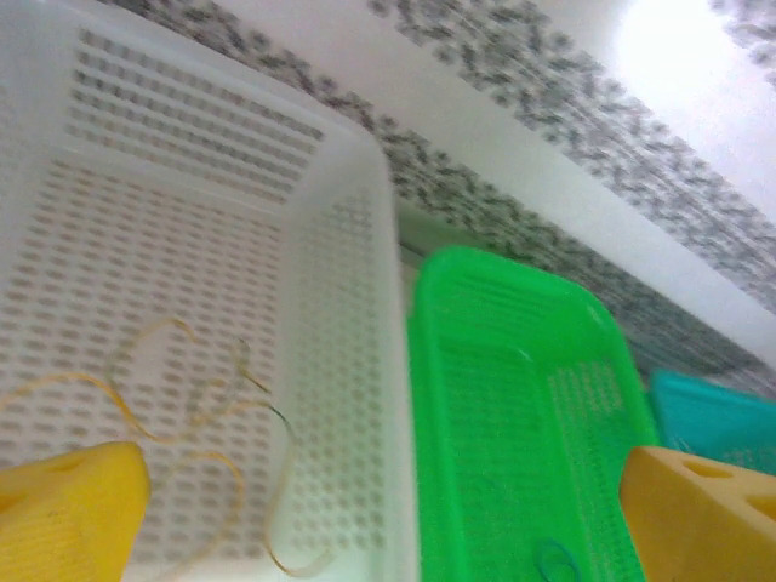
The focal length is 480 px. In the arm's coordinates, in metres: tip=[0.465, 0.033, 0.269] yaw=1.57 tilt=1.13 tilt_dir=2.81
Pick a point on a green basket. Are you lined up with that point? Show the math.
Green basket: pixel (531, 409)
Going straight down, the gripper lands at: (130, 548)
Error right in the picture ≈ 0.351 m
Error up in the picture ≈ 0.149 m
Picture right, in the arm's axes = (cos(yaw), sin(yaw)) = (cos(1.57), sin(1.57)) = (0.001, 1.000)
Picture up, in the arm's axes = (-sin(yaw), cos(yaw)) = (-1.000, 0.001)
Move = error right * picture right + error up * picture up = 0.351 * (0.001, 1.000) + 0.149 * (-1.000, 0.001) = (-0.149, 0.351) m
New position = tip + move = (0.465, 0.033) + (-0.149, 0.351) = (0.316, 0.384) m
Length of the move = sqrt((-0.149)^2 + 0.351^2) = 0.381 m
Lined up (within 0.02 m)? 0.381 >= 0.02, so no
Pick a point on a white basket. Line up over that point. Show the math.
White basket: pixel (176, 184)
Going straight down, the gripper lands at: (130, 548)
Error right in the picture ≈ -0.036 m (measured in the arm's xy plane; from this camera angle, the point appears right of the landing spot)
Error up in the picture ≈ 0.251 m
Picture right, in the arm's axes = (cos(yaw), sin(yaw)) = (cos(1.57), sin(1.57)) = (0.001, 1.000)
Picture up, in the arm's axes = (-sin(yaw), cos(yaw)) = (-1.000, 0.001)
Move = error right * picture right + error up * picture up = -0.036 * (0.001, 1.000) + 0.251 * (-1.000, 0.001) = (-0.251, -0.036) m
New position = tip + move = (0.465, 0.033) + (-0.251, -0.036) = (0.214, -0.003) m
Length of the move = sqrt((-0.251)^2 + (-0.036)^2) = 0.254 m
Lined up before moving (within 0.02 m)? 0.254 >= 0.02, so no
